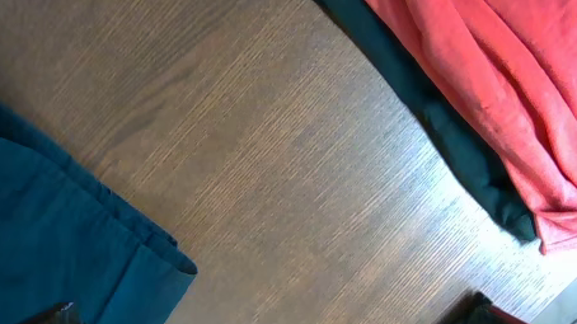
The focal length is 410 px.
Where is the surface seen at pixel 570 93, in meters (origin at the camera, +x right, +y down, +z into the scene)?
(0.221, -0.054, 0.331)

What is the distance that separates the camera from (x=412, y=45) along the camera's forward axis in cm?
31.8

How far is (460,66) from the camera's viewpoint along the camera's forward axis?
0.301 metres

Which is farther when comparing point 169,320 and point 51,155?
point 169,320

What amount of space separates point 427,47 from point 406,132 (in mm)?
76

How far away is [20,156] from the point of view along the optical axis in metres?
0.321

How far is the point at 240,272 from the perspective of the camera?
35.8 centimetres

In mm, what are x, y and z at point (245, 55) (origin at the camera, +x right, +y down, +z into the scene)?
(-34, -85, 331)

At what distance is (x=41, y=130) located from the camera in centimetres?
32.6

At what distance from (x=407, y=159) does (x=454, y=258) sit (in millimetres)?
103

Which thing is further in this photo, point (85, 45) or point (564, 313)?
point (564, 313)

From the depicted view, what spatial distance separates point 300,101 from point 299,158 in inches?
1.86

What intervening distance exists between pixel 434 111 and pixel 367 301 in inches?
6.99

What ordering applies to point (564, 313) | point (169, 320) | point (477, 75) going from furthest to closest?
point (564, 313) → point (169, 320) → point (477, 75)

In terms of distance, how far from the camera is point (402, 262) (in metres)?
0.371

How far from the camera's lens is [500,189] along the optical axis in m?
0.359

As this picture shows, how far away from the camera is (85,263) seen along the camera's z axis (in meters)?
0.339

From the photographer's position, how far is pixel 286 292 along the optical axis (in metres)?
0.365

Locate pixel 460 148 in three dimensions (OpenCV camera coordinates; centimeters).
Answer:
(14.3, -1.1, 34.8)

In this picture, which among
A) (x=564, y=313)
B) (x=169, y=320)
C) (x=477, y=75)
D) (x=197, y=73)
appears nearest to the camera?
(x=477, y=75)

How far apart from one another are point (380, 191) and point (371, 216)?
0.024 meters

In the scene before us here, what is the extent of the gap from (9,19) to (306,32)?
0.760 ft
